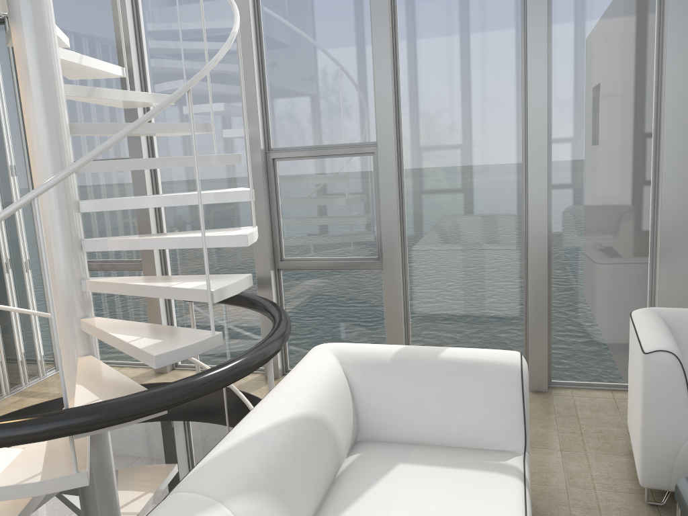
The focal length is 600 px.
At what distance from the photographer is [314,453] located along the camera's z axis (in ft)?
6.62

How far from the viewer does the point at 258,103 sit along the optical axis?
3.97 meters

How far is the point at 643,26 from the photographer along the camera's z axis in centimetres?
338

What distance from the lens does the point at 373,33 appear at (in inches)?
145

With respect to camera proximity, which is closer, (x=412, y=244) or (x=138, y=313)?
(x=412, y=244)

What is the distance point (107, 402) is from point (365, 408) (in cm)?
102

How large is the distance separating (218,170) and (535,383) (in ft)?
8.47

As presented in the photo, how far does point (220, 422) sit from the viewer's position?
4.27 metres

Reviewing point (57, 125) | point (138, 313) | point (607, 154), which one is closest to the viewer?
point (57, 125)

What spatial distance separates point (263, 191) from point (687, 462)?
285 cm

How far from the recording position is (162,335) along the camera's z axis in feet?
8.83

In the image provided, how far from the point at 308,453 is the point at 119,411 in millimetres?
758

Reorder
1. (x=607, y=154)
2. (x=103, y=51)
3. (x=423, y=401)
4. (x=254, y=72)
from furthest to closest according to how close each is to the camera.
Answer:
(x=103, y=51) → (x=254, y=72) → (x=607, y=154) → (x=423, y=401)

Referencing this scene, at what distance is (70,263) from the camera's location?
303 centimetres

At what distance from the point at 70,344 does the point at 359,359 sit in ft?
5.16

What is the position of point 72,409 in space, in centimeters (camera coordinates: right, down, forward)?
(-99, 55, 217)

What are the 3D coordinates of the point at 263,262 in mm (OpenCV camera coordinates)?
(-559, 30, 4150)

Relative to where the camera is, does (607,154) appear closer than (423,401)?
No

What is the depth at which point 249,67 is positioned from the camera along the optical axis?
3.93m

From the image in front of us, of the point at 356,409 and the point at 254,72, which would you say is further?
the point at 254,72

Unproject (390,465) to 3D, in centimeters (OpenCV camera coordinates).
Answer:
(17, 79, 225)

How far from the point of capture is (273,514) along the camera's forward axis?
1.67 metres

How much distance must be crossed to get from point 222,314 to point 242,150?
1.22 m
